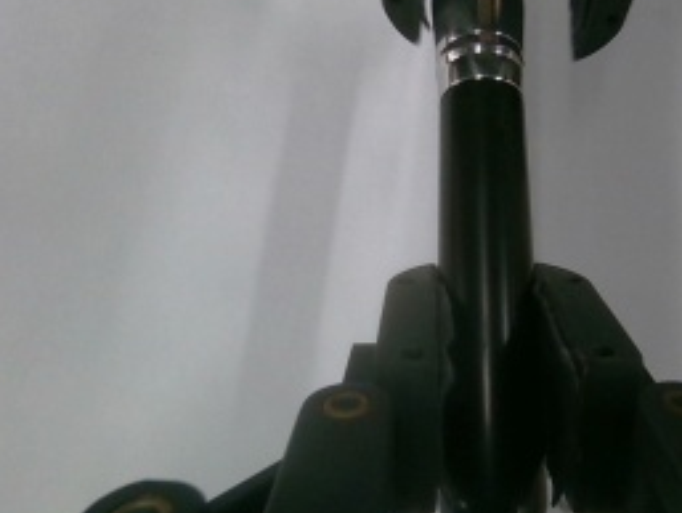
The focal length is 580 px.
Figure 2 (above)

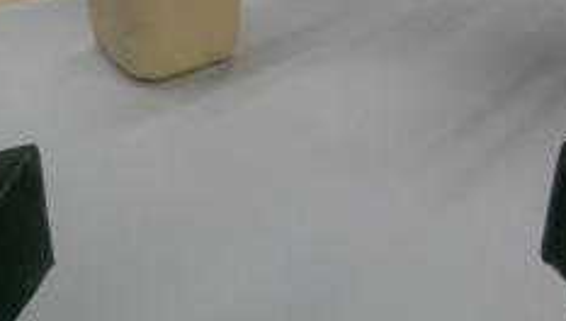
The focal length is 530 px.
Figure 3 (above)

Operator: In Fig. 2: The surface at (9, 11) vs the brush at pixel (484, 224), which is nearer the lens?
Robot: The brush at pixel (484, 224) sits closer.
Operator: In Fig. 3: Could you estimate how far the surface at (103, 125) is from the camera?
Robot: Estimated at 289 mm.
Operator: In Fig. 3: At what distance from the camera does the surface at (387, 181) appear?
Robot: Looks like 276 mm.
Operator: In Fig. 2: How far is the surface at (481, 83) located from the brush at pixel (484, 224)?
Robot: It comes to 35 mm.
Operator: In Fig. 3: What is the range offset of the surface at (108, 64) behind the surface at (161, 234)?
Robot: Just about 107 mm.
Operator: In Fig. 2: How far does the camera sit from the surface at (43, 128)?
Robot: I'd estimate 200 mm.
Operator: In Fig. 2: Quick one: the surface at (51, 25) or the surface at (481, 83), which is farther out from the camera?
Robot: That's the surface at (51, 25).
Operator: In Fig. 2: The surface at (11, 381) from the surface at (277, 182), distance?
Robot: I get 94 mm.
